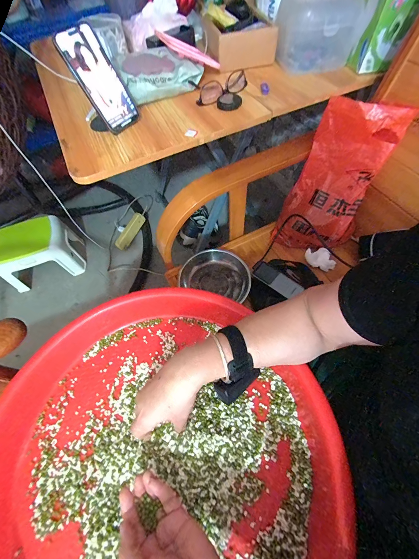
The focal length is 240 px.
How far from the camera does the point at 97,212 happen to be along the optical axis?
130.4cm

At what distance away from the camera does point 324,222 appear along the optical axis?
0.633 m

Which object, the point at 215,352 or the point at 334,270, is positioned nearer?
the point at 215,352

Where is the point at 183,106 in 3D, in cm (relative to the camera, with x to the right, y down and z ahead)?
(-5.8, -38.8, 54.8)

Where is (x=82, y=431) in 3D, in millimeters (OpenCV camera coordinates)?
(-214, 257, 412)

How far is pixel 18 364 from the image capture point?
93.3 centimetres

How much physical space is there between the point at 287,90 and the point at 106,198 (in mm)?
1117

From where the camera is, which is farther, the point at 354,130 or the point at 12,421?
the point at 354,130

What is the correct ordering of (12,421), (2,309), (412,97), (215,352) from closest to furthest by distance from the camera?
(215,352) < (12,421) < (412,97) < (2,309)

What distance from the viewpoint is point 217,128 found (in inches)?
19.67

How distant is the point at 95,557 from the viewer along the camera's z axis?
1.064 feet

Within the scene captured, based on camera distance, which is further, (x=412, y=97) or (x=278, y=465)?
(x=412, y=97)

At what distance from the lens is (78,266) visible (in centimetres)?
111.6

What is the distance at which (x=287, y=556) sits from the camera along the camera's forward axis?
308 millimetres

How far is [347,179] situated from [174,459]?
662mm

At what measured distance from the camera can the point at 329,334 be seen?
33.2 cm

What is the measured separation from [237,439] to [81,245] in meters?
1.139

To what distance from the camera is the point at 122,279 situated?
108.5cm

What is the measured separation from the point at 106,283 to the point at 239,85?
90.1 cm

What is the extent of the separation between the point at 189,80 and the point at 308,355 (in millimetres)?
625

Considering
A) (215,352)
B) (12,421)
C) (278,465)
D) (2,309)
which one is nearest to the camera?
(215,352)

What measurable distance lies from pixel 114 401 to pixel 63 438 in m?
0.096

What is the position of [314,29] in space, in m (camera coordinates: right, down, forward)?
(0.229, -0.544, 0.532)
